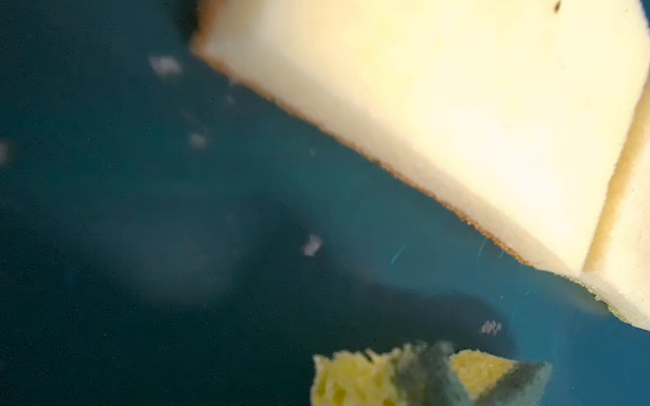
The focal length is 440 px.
What's the depth of pixel x=384, y=6 in this frame? about 0.063 meters
What's the depth of pixel x=585, y=34 in this frame? about 0.095 meters
What's the depth of pixel x=425, y=238 in this frame? about 0.105 meters
